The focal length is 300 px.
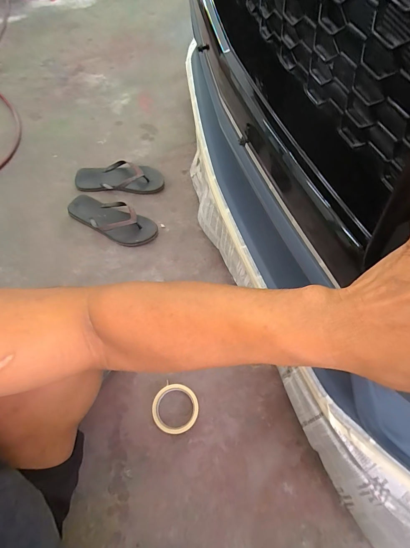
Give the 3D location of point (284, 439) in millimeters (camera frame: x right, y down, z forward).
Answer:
(167, 347, 631)

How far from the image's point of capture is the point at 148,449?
0.62 meters

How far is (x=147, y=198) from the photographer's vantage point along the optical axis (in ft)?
2.96

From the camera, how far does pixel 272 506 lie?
0.57m

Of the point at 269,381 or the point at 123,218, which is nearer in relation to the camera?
the point at 269,381

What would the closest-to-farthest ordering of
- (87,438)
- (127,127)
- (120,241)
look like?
(87,438) < (120,241) < (127,127)

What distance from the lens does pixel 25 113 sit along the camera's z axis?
3.465ft

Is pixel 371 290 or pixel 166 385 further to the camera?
pixel 166 385

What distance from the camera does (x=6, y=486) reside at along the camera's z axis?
0.27m

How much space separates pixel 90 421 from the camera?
64.0 centimetres

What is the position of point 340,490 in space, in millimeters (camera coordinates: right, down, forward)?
(231, 368, 510)

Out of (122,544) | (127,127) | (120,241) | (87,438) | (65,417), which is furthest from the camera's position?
(127,127)

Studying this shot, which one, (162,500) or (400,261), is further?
(162,500)

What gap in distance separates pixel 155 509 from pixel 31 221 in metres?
0.77

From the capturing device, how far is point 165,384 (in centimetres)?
66.3

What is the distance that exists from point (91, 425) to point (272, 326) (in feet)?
1.93

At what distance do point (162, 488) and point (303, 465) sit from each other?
288 millimetres

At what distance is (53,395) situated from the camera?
1.067ft

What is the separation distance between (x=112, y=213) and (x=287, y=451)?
0.74 meters

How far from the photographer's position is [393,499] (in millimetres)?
447

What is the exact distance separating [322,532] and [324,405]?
28.0 cm

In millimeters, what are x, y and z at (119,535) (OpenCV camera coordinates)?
(-159, 486, 557)

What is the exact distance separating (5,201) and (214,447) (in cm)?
89.7
